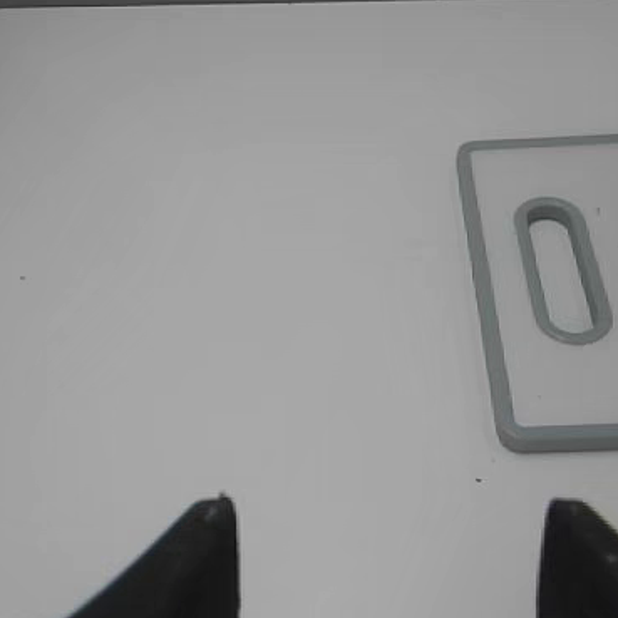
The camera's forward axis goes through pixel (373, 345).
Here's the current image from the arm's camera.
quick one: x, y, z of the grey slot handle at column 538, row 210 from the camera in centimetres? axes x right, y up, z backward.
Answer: [9.8, 8.0, -48.8]
